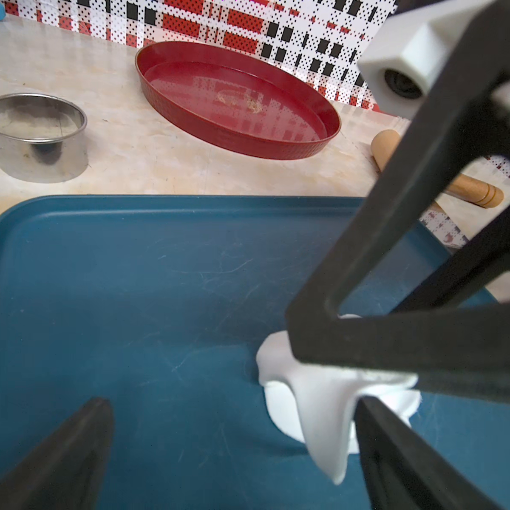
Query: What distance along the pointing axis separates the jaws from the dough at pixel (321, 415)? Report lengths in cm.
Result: 0.7 centimeters
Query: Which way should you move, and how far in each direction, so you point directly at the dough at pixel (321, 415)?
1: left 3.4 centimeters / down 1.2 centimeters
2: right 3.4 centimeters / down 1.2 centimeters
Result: 2
